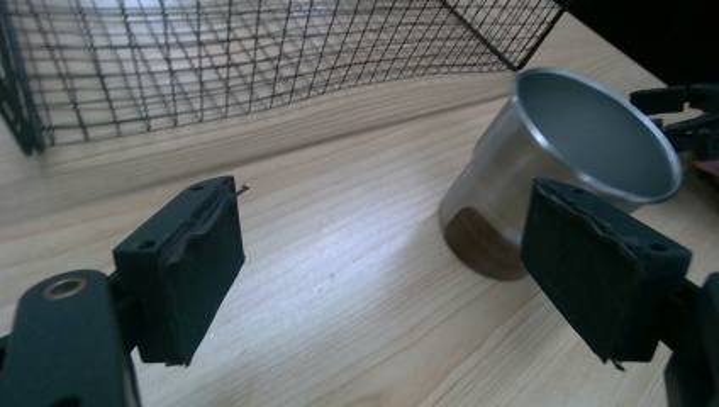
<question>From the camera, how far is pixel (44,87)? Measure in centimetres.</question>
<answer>Around 19.1 cm.</answer>
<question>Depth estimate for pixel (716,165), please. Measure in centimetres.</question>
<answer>Around 26.1 cm.</answer>
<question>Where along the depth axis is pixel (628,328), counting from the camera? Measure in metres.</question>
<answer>Around 0.070 m.</answer>
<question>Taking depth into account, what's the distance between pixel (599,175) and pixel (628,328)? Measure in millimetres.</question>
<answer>Around 148 mm.</answer>
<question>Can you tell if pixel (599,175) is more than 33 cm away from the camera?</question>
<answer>No.</answer>
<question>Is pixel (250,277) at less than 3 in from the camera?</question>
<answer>No.</answer>
